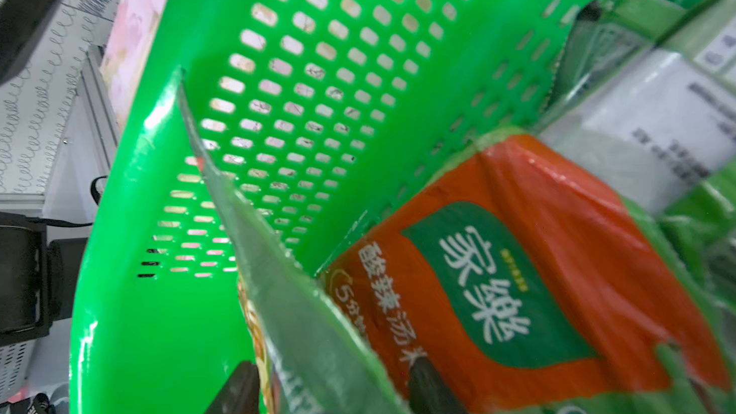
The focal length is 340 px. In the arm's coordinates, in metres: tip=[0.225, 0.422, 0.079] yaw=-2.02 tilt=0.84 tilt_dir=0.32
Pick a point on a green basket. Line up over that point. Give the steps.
Green basket: at (365, 24)
Spot straight below the gripper: (370, 353)
Gap right in the image ≈ 0.005 m
Gap up in the image ≈ 0.101 m
Image right, in the arm's axes = (cos(yaw), sin(yaw)) = (cos(-2.02), sin(-2.02)) = (-0.434, -0.901)
Image up, in the arm's axes = (-sin(yaw), cos(yaw)) = (0.901, -0.434)
Move = gap right × image right + gap up × image up = 0.005 × (-0.434, -0.901) + 0.101 × (0.901, -0.434) = (0.089, -0.048) m
Goal = tip + move = (0.225, 0.422) + (0.089, -0.048) = (0.314, 0.374) m
Distance to move = √(0.089² + (-0.048)²) = 0.101 m
Lined up already (within 0.02 m)? 0.101 ≥ 0.02, so no
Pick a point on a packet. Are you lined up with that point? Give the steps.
Packet: at (519, 277)
Spot straight below the gripper: (370, 353)
Gap right in the image ≈ 0.044 m
Gap up in the image ≈ 0.028 m
Image right, in the arm's axes = (cos(yaw), sin(yaw)) = (cos(-2.02), sin(-2.02)) = (-0.434, -0.901)
Image up, in the arm's axes = (-sin(yaw), cos(yaw)) = (0.901, -0.434)
Move = gap right × image right + gap up × image up = 0.044 × (-0.434, -0.901) + 0.028 × (0.901, -0.434) = (0.006, -0.052) m
Goal = tip + move = (0.225, 0.422) + (0.006, -0.052) = (0.231, 0.370) m
Distance to move = √(0.006² + (-0.052)²) = 0.052 m
Lined up (within 0.02 m)? 0.052 ≥ 0.02, so no
